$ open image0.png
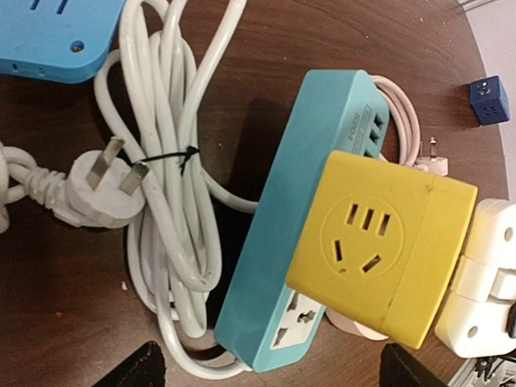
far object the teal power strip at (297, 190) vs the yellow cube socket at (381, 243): The teal power strip
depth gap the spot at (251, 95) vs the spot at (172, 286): 0.06 m
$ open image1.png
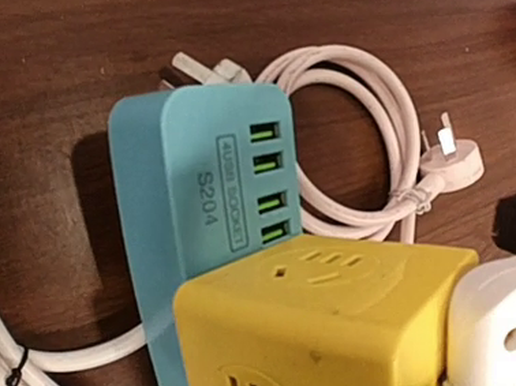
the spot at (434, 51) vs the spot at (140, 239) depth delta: 0.15 m
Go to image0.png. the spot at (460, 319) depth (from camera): 0.09 m
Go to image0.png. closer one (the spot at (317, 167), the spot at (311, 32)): The spot at (317, 167)
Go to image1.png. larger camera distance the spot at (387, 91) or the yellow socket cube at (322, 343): The spot at (387, 91)
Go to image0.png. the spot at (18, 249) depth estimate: 0.11 m
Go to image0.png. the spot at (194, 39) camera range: 0.17 m
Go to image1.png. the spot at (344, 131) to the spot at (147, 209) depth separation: 0.11 m
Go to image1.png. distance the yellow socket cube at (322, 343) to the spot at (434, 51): 0.25 m
